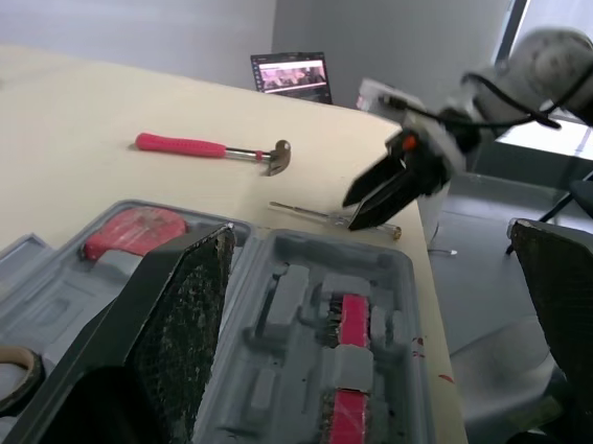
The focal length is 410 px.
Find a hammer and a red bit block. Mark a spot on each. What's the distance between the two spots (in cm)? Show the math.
Hammer: at (277, 159), depth ≈ 47.3 cm
Red bit block: at (354, 305), depth ≈ 26.6 cm
Offset across the image ≈ 13.8 cm
Depth offset = 47.3 - 26.6 = 20.7 cm
Total distance = √(offset across the image² + depth offset²) = √(13.8² + 20.7²) = 24.9 cm
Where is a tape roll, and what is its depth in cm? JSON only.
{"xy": [17, 355], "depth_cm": 19.9}
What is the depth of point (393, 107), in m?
0.345
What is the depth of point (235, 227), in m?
0.323
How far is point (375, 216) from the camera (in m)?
0.361
